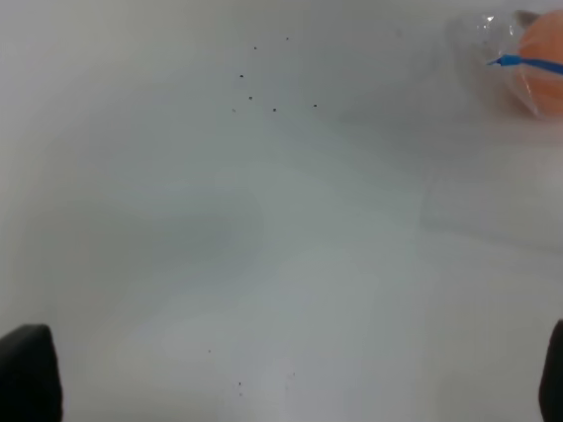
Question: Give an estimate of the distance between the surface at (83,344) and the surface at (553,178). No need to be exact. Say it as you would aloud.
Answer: three hundred forty-one millimetres

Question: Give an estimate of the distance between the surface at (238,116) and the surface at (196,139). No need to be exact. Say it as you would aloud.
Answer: forty millimetres

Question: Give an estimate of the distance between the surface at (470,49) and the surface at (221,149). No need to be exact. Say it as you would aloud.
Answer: two hundred twenty-eight millimetres

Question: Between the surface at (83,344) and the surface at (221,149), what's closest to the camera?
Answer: the surface at (83,344)

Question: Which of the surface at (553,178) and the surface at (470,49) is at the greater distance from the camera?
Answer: the surface at (470,49)

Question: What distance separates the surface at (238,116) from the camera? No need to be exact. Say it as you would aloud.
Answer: four hundred seventy-six millimetres

